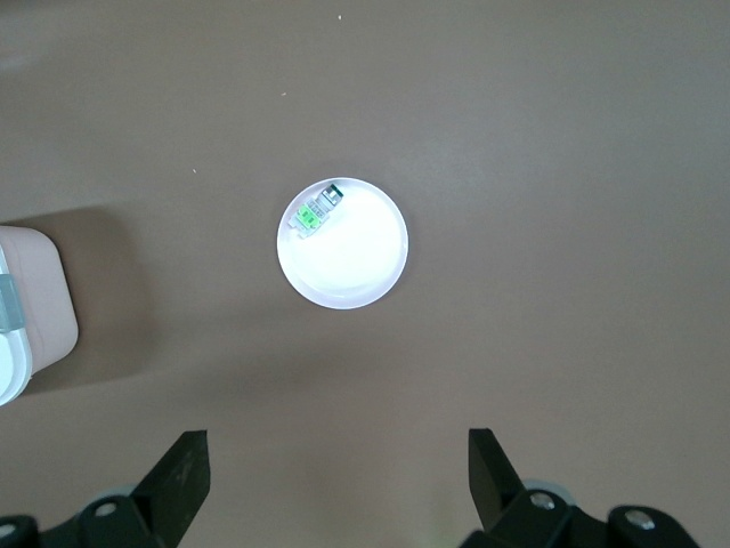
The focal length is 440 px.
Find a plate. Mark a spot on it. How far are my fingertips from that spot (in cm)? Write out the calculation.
Where the fingertips would meet: at (338, 436), depth: about 16.4 cm
Plate: at (343, 267), depth: about 64.1 cm
Forward = object depth - fingertip depth = 64.1 - 16.4 = 47.7 cm
Right of the fingertips: about -2.3 cm
Down from the fingertips: about -7.2 cm
Straight-line distance = sqrt(forward^2 + right^2 + down^2) = sqrt(47.7^2 + (-2.3)^2 + (-7.2)^2) = 48.3 cm
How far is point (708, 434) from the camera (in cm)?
66.7
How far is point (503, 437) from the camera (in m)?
0.67
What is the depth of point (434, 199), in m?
0.63
